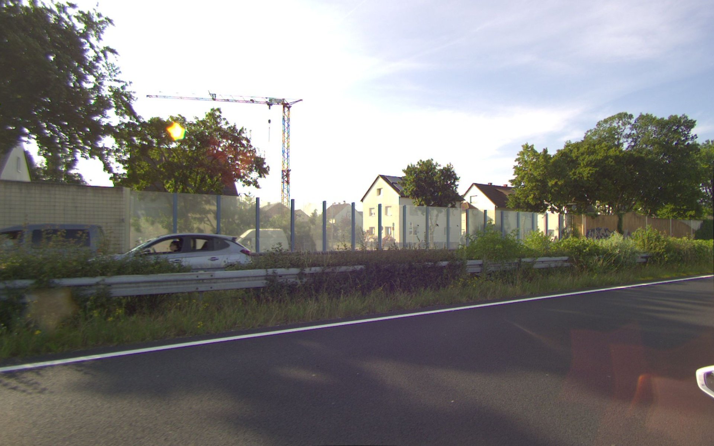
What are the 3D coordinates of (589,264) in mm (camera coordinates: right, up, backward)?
(7106, -1150, -11327)

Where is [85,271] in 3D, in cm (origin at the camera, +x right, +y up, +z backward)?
(-399, -64, -532)

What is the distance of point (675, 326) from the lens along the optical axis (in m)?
5.80

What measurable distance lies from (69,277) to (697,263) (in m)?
20.2

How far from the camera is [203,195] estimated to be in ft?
61.1

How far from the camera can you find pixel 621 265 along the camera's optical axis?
1227 cm

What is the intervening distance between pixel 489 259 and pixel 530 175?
32.7 meters

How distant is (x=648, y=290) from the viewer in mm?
9043

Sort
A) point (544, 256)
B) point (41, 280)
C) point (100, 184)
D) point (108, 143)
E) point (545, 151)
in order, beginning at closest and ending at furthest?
point (41, 280) < point (544, 256) < point (100, 184) < point (108, 143) < point (545, 151)

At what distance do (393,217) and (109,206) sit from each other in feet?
123

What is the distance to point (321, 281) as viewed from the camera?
277 inches

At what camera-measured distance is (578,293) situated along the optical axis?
27.5ft

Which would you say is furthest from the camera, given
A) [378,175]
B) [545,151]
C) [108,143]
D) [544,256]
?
[378,175]

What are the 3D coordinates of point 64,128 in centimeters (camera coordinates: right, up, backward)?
(-1441, 456, -1789)

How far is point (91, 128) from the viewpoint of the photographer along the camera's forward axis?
18.8 metres

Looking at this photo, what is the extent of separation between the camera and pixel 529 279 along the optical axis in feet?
31.4

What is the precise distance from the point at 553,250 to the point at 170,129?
17444 millimetres

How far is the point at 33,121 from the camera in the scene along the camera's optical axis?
19.1 metres

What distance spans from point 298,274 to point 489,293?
4.39 m

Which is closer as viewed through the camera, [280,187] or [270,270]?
[270,270]

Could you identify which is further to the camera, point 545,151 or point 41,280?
point 545,151

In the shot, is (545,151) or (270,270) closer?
(270,270)

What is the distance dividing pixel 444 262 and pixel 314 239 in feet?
86.5
